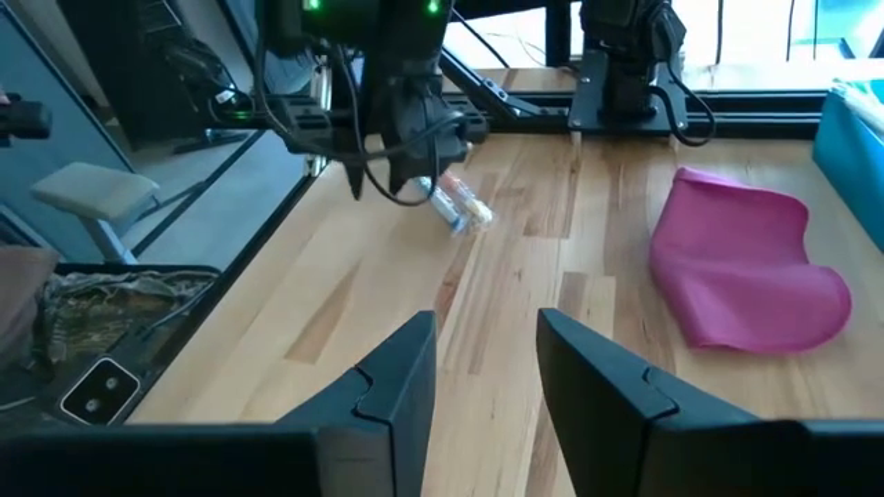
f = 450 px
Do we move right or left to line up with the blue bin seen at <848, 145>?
To bring the tool in line with the blue bin seen at <848, 145>, nudge it right.
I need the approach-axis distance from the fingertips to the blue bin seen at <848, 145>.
The blue bin seen at <848, 145> lies ahead of the gripper tips, along the gripper axis, by 0.300 metres.
